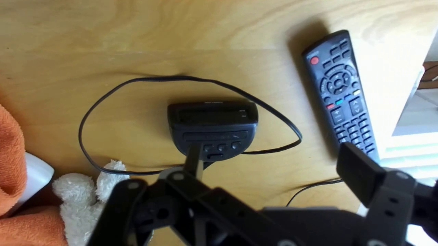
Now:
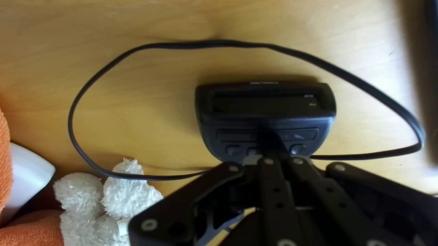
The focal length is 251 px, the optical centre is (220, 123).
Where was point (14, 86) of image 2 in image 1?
[31, 107]
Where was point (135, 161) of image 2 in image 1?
[120, 161]
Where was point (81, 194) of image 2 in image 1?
[78, 188]
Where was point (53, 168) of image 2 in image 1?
[53, 169]
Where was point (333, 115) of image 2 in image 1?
[256, 122]
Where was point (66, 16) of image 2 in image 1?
[78, 59]
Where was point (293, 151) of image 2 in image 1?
[233, 146]
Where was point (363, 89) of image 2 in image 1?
[264, 107]
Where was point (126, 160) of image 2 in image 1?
[113, 161]
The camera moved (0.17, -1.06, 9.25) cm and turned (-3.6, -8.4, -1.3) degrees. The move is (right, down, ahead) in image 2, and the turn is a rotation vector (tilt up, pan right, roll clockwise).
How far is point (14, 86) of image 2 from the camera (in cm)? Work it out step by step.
Match in image 1: (31, 107)
Lens distortion: small
Corrected for the turn = (31, 107) rotated by (3.6, 8.4, 1.3) degrees = (83, 90)
Parallax in x = 83 − 14 = 69 px
Pixels from centre = 83 − 220 = -137 px
Depth = (focal length × move right − pixels from centre × move ahead) ÷ parallax = (251 × 0.17 − (-137) × 9.25) ÷ 69 = (42.67 − (-1267.25)) ÷ 69 = 1309.92 ÷ 69 = 19.0 cm
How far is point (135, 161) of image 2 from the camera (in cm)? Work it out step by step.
Match in image 1: (120, 161)
Lens distortion: small
Corrected for the turn = (120, 161) rotated by (3.6, 8.4, 1.3) degrees = (160, 142)
Parallax in x = 160 − 135 = 25 px
Pixels from centre = 160 − 220 = -60 px
Depth = (focal length × move right − pixels from centre × move ahead) ÷ parallax = (251 × 0.17 − (-60) × 9.25) ÷ 25 = (42.67 − (-555)) ÷ 25 = 597.67 ÷ 25 = 23.9 cm
